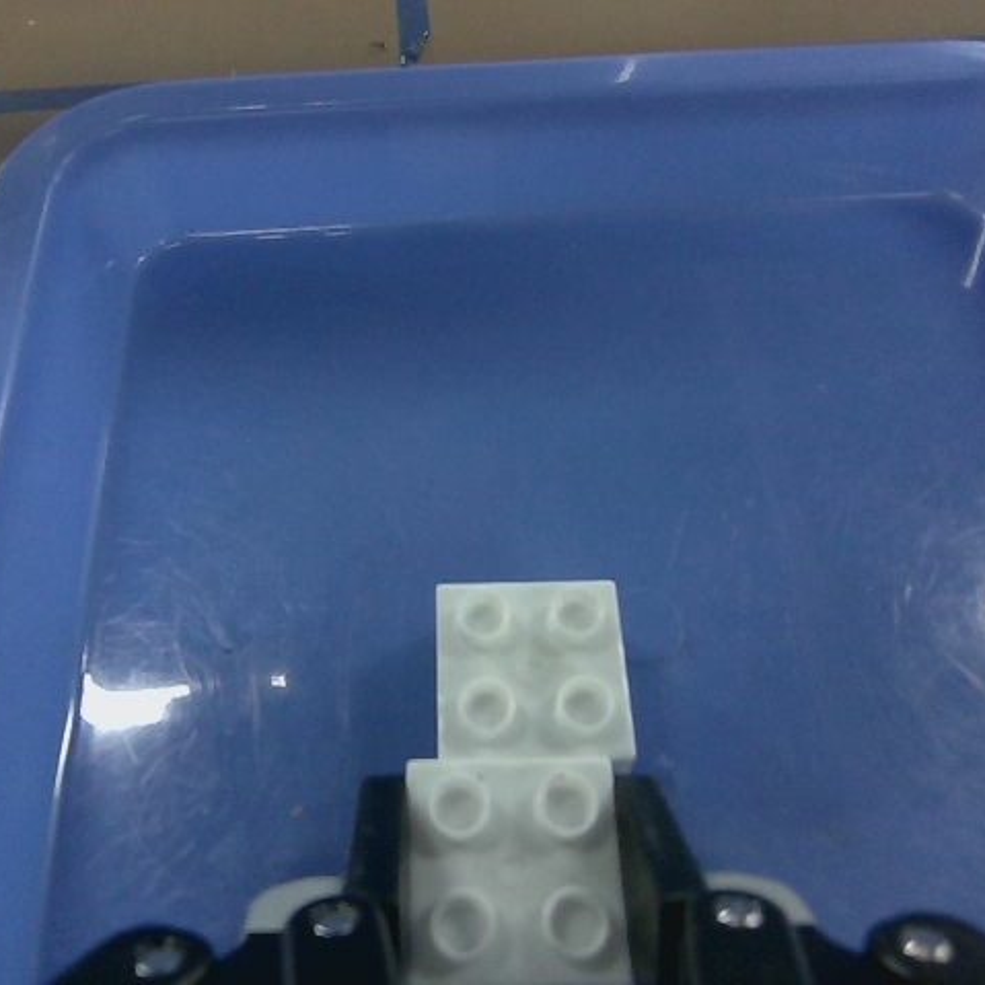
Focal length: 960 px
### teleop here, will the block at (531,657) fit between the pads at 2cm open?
No.

